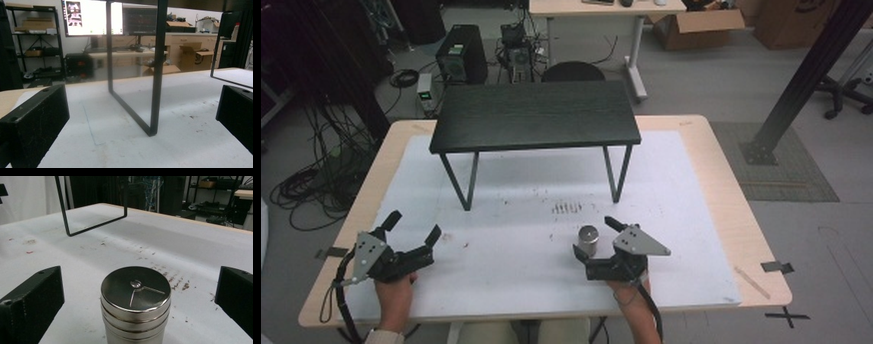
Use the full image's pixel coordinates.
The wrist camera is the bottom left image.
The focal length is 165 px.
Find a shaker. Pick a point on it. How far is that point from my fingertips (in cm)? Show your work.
Where the fingertips would meet: pixel (137, 272), depth ≈ 11.2 cm
Shaker: pixel (136, 311), depth ≈ 8.0 cm
Forward = object depth - fingertip depth = 8.0 - 11.2 = -3.2 cm
Right of the fingertips ≈ -0.3 cm
Down from the fingertips ≈ 1.7 cm
Distance = sqrt(forward^2 + right^2 + down^2) = sqrt((-3.2)^2 + (-0.3)^2 + 1.7^2) = 3.6 cm
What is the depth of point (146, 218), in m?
0.47
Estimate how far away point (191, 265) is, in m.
0.26
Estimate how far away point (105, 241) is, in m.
0.34
